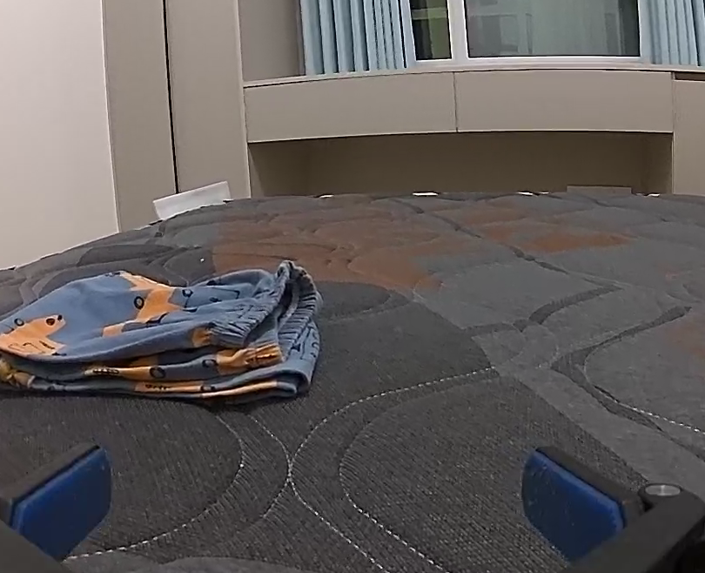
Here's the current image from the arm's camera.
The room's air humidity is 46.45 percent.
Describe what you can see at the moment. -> A blue and orange patterned garment lies folded on a dark quilted surface, with my two blue-padded gripper fingers in front and a window with light blue curtains behind.
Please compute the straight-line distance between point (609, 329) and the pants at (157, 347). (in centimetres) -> 33.5 centimeters
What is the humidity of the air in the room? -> The air humidity is 46.45 percent.
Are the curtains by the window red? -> No, the curtains are light blue.
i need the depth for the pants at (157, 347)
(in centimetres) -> 38.4 centimeters
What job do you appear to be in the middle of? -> I seem to be handling or folding a piece of clothing on a bed.
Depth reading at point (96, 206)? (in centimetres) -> 214.0 centimeters
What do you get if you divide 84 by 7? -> It comes to 12.
